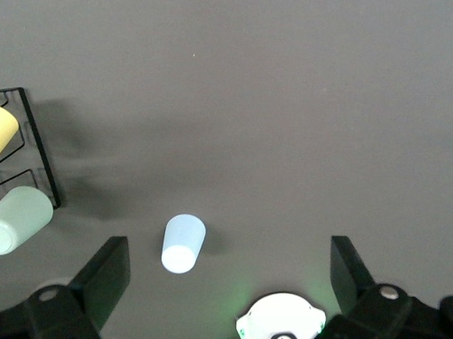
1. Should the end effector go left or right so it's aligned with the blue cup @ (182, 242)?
left
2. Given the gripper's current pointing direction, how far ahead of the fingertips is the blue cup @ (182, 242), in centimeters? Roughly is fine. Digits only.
40
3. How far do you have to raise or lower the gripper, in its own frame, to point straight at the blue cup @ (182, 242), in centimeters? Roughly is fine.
18 down
